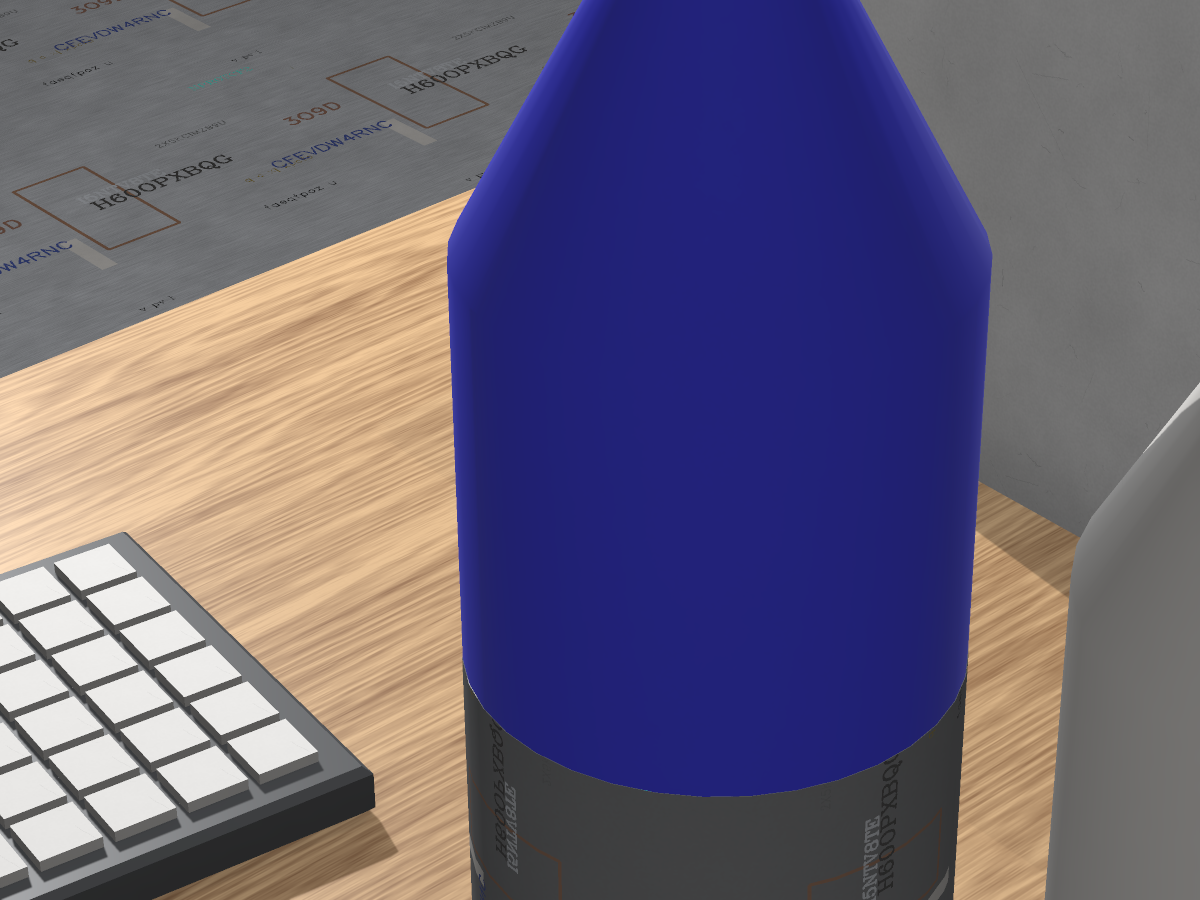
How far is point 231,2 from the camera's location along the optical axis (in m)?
3.348

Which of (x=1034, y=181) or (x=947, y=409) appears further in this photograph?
(x=1034, y=181)

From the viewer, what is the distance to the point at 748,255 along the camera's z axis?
47.0cm

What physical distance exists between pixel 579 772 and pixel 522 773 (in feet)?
0.047

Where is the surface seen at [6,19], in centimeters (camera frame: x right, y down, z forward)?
(-62.5, -45.3, 331.6)

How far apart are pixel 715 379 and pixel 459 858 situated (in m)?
0.298

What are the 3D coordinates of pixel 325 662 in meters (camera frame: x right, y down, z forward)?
(-0.071, 0.055, 0.814)

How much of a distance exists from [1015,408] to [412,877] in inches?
9.04

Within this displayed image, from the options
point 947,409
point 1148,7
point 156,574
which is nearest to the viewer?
point 947,409

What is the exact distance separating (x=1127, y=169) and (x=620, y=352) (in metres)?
0.353

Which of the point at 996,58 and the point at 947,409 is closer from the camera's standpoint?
the point at 947,409

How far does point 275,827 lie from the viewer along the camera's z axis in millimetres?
742

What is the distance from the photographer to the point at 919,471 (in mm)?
494

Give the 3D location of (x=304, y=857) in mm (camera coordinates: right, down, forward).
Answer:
(-70, 96, 746)

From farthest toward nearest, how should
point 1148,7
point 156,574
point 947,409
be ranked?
point 156,574, point 1148,7, point 947,409

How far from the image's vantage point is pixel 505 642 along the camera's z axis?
0.517m

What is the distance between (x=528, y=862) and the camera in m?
0.537

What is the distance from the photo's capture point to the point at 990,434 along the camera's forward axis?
875mm

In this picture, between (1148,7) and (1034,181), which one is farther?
(1034,181)

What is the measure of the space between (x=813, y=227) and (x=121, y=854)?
31.6 cm

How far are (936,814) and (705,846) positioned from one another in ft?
0.153

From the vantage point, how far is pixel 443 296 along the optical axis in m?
0.982

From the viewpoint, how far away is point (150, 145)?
10.016 ft
